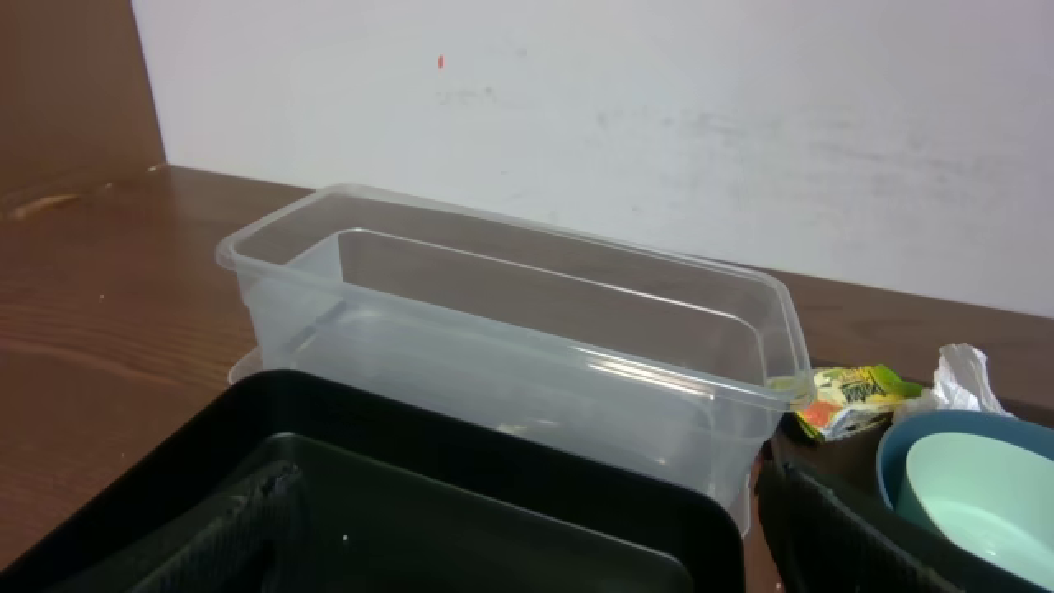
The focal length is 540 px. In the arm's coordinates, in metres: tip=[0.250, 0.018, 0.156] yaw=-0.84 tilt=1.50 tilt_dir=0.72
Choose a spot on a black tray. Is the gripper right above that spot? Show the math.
Black tray: at (440, 504)
Going straight down, the gripper lands: below the picture
Gap right in the picture ≈ -0.024 m
Gap up in the picture ≈ 0.125 m
Picture right, in the arm's axes = (cos(yaw), sin(yaw)) = (cos(-0.84), sin(-0.84)) = (0.667, -0.745)
Picture up, in the arm's axes = (-sin(yaw), cos(yaw)) = (0.745, 0.667)
Move = gap right * picture right + gap up * picture up = -0.024 * (0.667, -0.745) + 0.125 * (0.745, 0.667) = (0.077, 0.101) m
Goal = tip + move = (0.250, 0.018) + (0.077, 0.101) = (0.327, 0.119) m
Distance to move = sqrt(0.077^2 + 0.101^2) = 0.127 m
Lined up (within 0.02 m)? 0.127 >= 0.02, so no
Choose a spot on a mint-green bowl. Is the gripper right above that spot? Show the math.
Mint-green bowl: at (979, 485)
Going straight down, the gripper lands: below the picture
Gap right in the picture ≈ 0.280 m
Gap up in the picture ≈ 0.144 m
Picture right, in the arm's axes = (cos(yaw), sin(yaw)) = (cos(-0.84), sin(-0.84)) = (0.667, -0.745)
Picture up, in the arm's axes = (-sin(yaw), cos(yaw)) = (0.745, 0.667)
Move = gap right * picture right + gap up * picture up = 0.280 * (0.667, -0.745) + 0.144 * (0.745, 0.667) = (0.294, -0.113) m
Goal = tip + move = (0.250, 0.018) + (0.294, -0.113) = (0.544, -0.095) m
Distance to move = sqrt(0.294^2 + (-0.113)^2) = 0.315 m
Lined up (within 0.02 m)? 0.315 >= 0.02, so no
